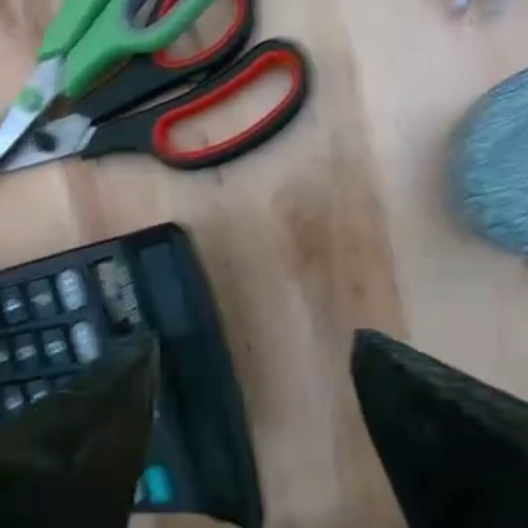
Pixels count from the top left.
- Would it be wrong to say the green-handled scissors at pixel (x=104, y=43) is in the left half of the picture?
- no
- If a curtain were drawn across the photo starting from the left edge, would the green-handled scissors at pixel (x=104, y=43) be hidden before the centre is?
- yes
